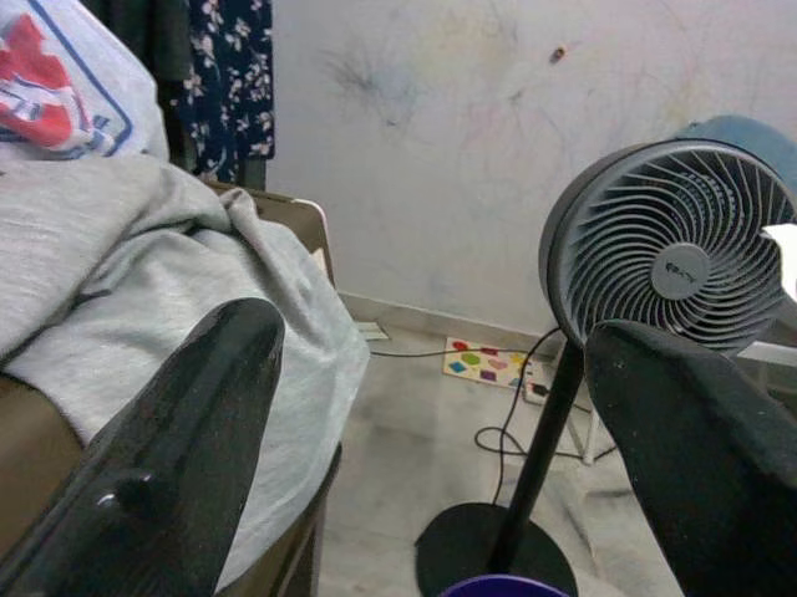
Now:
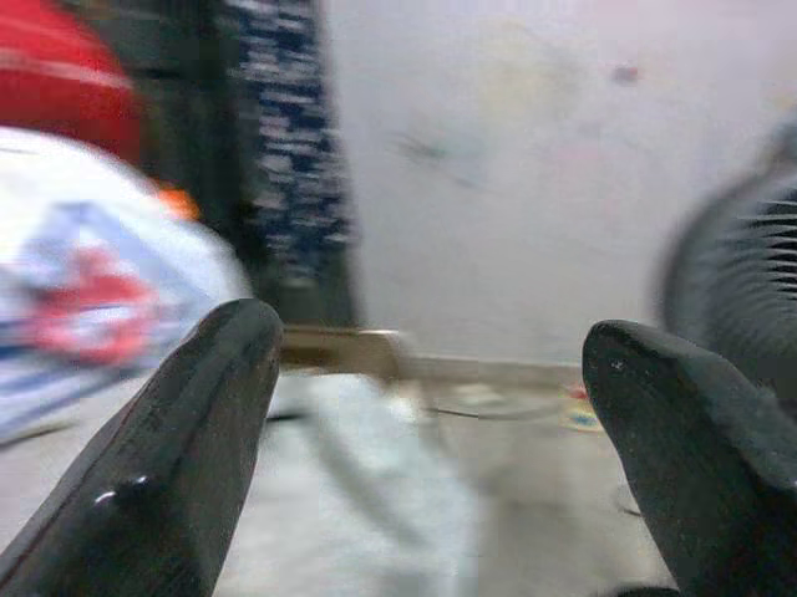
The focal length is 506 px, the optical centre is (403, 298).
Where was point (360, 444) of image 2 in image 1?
[289, 268]
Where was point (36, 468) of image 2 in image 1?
out of view
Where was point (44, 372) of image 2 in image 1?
out of view
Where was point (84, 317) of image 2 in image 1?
[10, 87]
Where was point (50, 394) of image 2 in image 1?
out of view
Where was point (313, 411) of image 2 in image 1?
[248, 230]
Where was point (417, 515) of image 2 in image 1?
[331, 340]
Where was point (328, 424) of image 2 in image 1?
[262, 243]
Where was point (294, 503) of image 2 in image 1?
[228, 291]
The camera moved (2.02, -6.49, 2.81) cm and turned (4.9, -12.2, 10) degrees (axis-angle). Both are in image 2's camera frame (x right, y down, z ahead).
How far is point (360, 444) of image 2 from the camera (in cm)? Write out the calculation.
Same point in image 1: (289, 268)
Lens distortion: small
Corrected for the turn = (289, 268) rotated by (-4.9, 12.2, -10) degrees = (399, 322)
Parallax in y = 322 − 444 = -122 px
Pixels from centre = 322 − 298 = 24 px
Depth = (focal length × move down − pixels from centre × move ahead) / parallax = (506 × (-6.49) − 24 × 2.81) / (-122) = (-3283.94 − 67.44) / (-122) = -3351.38 / (-122) = 27.5 cm
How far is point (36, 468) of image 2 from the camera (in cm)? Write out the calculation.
Same point in image 1: out of view, so can't triangulate
Depth by eye ≈ 20.3 cm
